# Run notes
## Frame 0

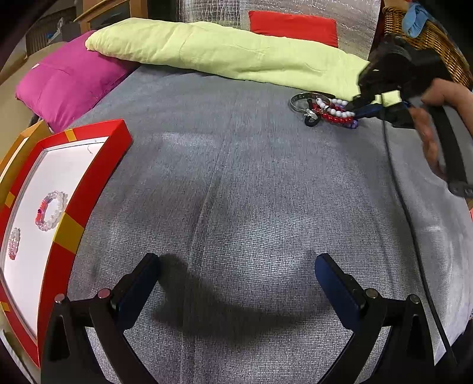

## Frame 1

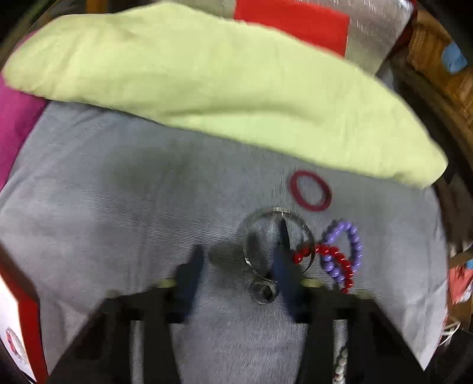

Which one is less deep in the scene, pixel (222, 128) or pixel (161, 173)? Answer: Pixel (161, 173)
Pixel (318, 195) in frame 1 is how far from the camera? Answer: 0.181 m
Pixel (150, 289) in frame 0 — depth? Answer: 0.089 m
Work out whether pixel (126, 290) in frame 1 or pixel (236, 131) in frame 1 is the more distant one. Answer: Pixel (236, 131) in frame 1
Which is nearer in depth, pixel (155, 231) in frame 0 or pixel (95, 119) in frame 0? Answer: Pixel (155, 231) in frame 0
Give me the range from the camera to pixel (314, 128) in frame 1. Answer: 0.190 m
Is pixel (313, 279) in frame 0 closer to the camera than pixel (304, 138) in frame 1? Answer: Yes
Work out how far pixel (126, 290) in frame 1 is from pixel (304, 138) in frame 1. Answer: 0.235 m
